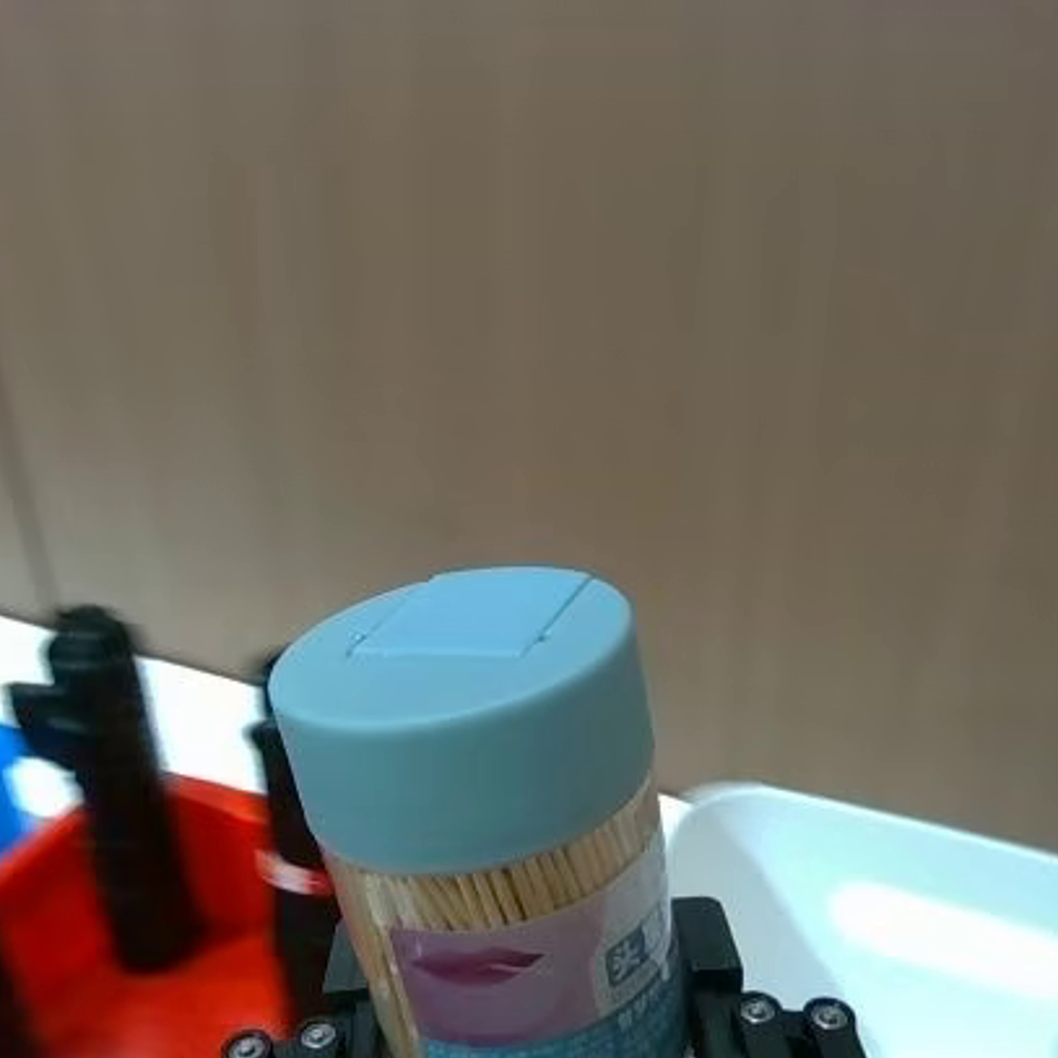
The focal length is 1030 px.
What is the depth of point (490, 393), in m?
0.476
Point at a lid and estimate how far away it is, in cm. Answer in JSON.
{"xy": [464, 716], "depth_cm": 10.9}
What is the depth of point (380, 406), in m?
0.504
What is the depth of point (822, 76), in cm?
36.1
